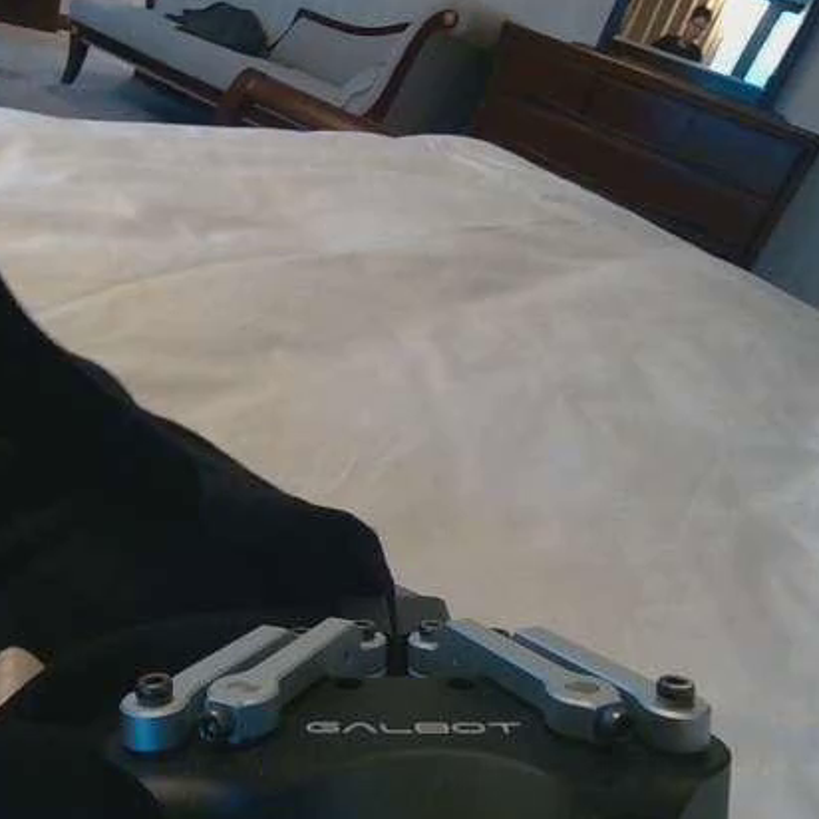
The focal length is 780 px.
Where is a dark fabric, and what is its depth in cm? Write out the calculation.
Pixel: (227, 26)
Endpoints: (184, 11), (267, 39)
Size in the image = √((267 − 184)² + (39 − 11)²) = 88 px
True size ≈ 38.9 cm
Distance = focal length × true size ÷ size in the image = 780 × 38.9 ÷ 88 = 344.8 cm
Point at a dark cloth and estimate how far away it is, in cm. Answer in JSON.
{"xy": [668, 42], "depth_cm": 287.1}
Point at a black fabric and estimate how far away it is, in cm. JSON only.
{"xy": [72, 519], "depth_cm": 26.7}
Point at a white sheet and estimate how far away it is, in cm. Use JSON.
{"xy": [593, 434], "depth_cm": 49.3}
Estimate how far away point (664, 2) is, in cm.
283.9
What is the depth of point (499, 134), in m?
2.861
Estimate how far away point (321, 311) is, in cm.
51.8
